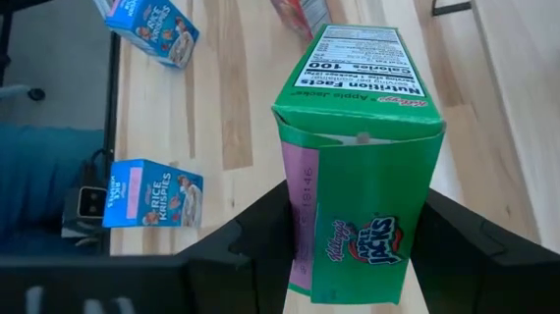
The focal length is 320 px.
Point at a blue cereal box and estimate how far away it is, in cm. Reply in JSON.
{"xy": [153, 191], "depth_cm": 36.4}
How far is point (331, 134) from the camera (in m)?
0.076
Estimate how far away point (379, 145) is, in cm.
7.6
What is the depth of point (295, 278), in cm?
10.1
